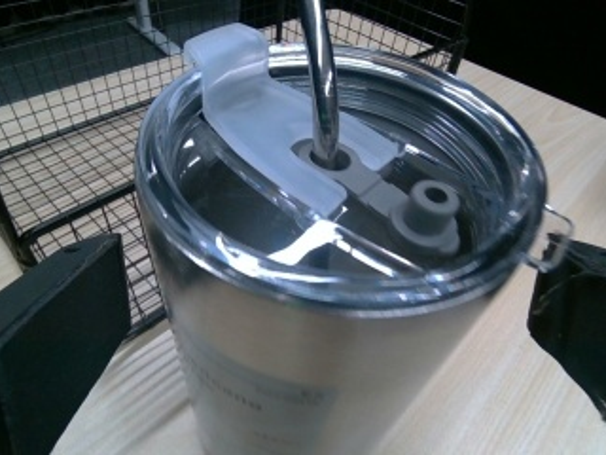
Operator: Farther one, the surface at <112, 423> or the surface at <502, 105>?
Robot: the surface at <502, 105>
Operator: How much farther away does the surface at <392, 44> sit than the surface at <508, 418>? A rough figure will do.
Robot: 0.32 meters
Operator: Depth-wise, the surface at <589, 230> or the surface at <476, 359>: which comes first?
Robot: the surface at <476, 359>
